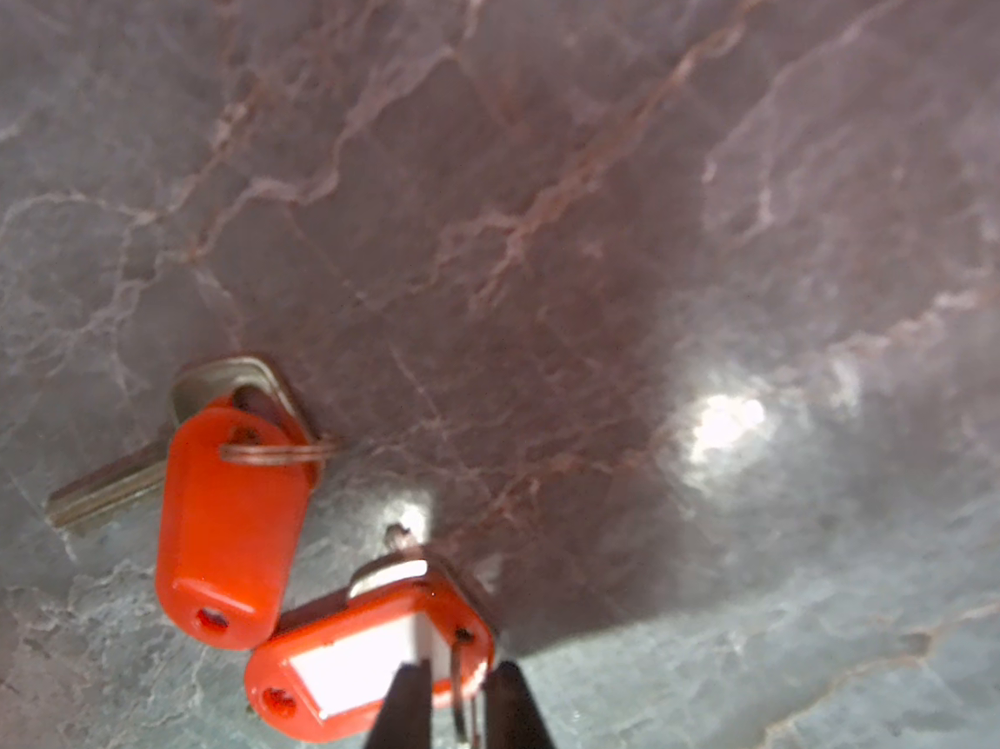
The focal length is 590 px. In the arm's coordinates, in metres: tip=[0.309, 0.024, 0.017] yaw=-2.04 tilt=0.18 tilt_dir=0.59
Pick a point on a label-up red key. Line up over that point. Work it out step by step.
Label-up red key: at (347, 664)
Going straight down, the gripper lands at: (458, 669)
Gap right in the picture ≈ -0.019 m
Gap up in the picture ≈ -0.002 m
Picture right, in the arm's axes = (cos(yaw), sin(yaw)) = (cos(-2.04), sin(-2.04)) = (-0.452, -0.892)
Picture up, in the arm's axes = (-sin(yaw), cos(yaw)) = (0.892, -0.452)
Move = gap right * picture right + gap up * picture up = -0.019 * (-0.452, -0.892) + (-0.002) * (0.892, -0.452) = (0.007, 0.018) m
New position = tip + move = (0.309, 0.024) + (0.007, 0.018) = (0.316, 0.042) m
Distance to move = sqrt(0.007^2 + 0.018^2) = 0.019 m
Lined up to begin with (within 0.02 m)? 0.019 < 0.02, so yes
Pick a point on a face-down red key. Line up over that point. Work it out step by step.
Face-down red key: at (232, 526)
Going straight down, the gripper lands at: (458, 669)
Gap right in the picture ≈ -0.035 m
Gap up in the picture ≈ 0.026 m
Picture right, in the arm's axes = (cos(yaw), sin(yaw)) = (cos(-2.04), sin(-2.04)) = (-0.452, -0.892)
Picture up, in the arm's axes = (-sin(yaw), cos(yaw)) = (0.892, -0.452)
Move = gap right * picture right + gap up * picture up = -0.035 * (-0.452, -0.892) + 0.026 * (0.892, -0.452) = (0.039, 0.019) m
New position = tip + move = (0.309, 0.024) + (0.039, 0.019) = (0.348, 0.043) m
Distance to move = sqrt(0.039^2 + 0.019^2) = 0.043 m
Lined up to begin with (within 0.02 m)? 0.043 >= 0.02, so no
